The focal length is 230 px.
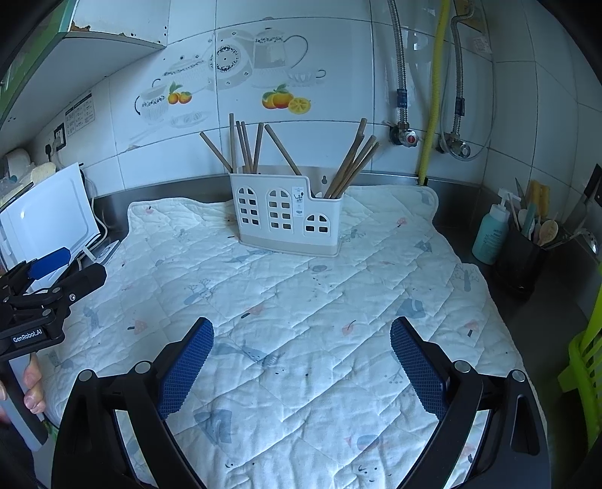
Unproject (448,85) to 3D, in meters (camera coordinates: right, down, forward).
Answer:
(0.313, -0.358, 0.311)

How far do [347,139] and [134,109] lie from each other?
0.53 metres

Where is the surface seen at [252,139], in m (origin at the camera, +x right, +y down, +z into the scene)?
(-0.102, -0.248, 0.445)

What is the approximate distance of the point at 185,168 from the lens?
0.48 meters

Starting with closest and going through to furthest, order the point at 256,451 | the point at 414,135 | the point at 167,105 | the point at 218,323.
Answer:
1. the point at 256,451
2. the point at 218,323
3. the point at 414,135
4. the point at 167,105

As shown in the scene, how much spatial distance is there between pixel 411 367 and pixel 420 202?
47.7cm

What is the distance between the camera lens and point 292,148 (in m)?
0.45

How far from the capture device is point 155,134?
1.388ft

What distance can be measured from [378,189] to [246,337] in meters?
0.39

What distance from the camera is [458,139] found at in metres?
0.36

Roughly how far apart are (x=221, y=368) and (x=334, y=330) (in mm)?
142

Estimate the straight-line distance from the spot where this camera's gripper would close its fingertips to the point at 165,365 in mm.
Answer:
80

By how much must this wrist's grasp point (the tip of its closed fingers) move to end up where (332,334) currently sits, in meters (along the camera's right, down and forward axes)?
(0.038, 0.059, 0.137)

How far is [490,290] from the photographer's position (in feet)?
1.02

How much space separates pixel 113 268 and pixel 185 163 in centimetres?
29.4

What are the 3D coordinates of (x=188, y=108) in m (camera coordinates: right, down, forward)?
(-0.248, -0.327, 0.396)

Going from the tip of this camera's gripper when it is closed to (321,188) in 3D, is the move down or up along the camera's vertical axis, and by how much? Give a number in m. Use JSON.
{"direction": "up", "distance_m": 0.154}

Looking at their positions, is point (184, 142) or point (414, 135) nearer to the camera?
point (414, 135)

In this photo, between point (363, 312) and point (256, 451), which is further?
point (363, 312)

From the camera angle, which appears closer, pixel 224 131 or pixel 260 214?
pixel 260 214

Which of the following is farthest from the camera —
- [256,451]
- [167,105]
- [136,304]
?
[167,105]

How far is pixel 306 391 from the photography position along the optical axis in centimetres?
20.7

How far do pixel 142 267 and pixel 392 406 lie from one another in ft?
1.54

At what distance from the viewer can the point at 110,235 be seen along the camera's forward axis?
0.54 meters

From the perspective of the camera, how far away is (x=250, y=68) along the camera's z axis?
351 millimetres

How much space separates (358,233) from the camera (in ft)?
1.51

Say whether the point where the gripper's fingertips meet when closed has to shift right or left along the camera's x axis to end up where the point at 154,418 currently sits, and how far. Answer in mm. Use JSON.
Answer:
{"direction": "left", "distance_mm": 41}
